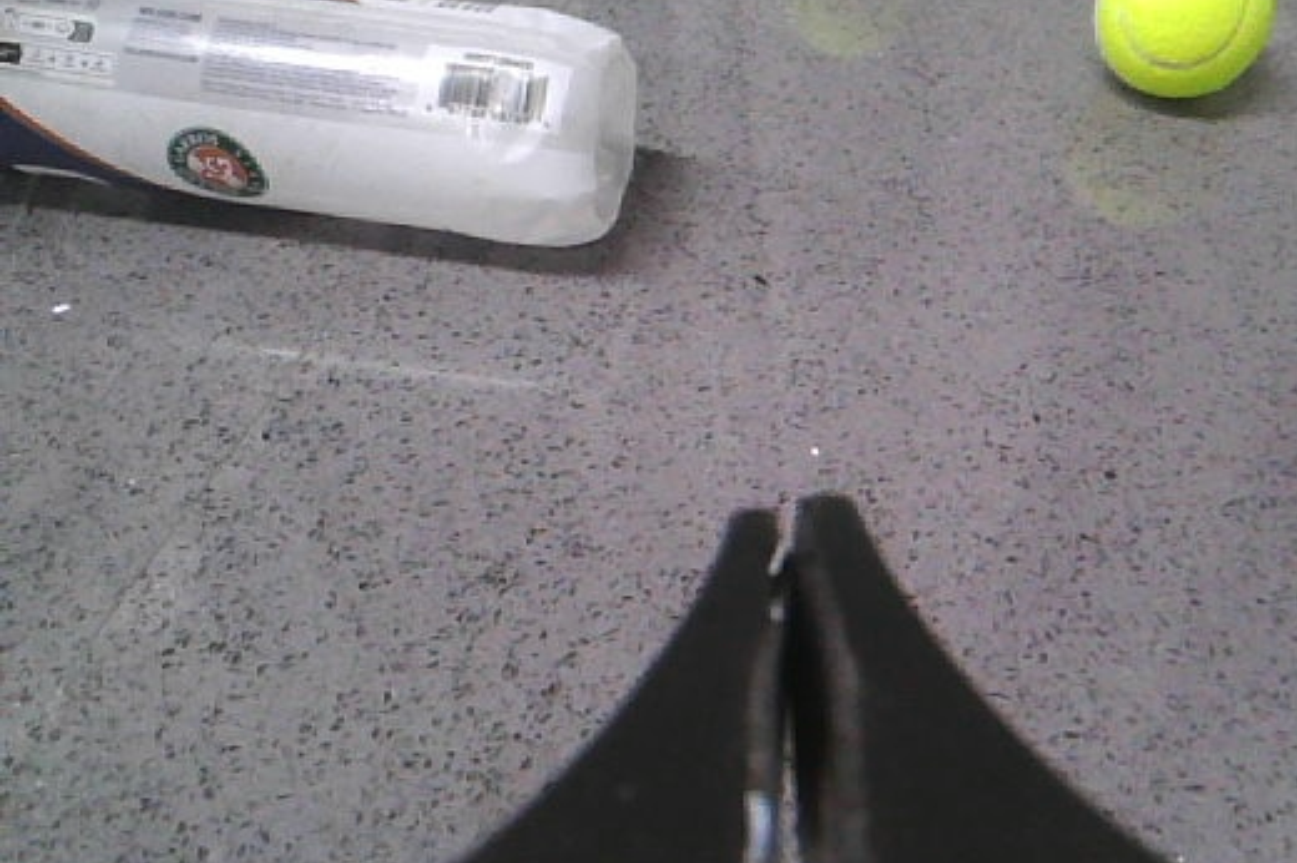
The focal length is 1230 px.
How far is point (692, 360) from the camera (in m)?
0.369
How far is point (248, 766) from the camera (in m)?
0.267
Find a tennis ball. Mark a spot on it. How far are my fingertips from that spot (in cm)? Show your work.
Where the fingertips would meet: pixel (821, 597), depth ≈ 11.7 cm
Tennis ball: pixel (1183, 13), depth ≈ 46.6 cm
Ahead = object depth − fingertip depth = 46.6 − 11.7 = 34.9 cm
Right of the fingertips ≈ 14.6 cm
Down from the fingertips ≈ -12.5 cm
Total distance = √(ahead² + right² + down²) = √(34.9² + 14.6² + (-12.5)²) = 39.8 cm
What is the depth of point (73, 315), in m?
0.370
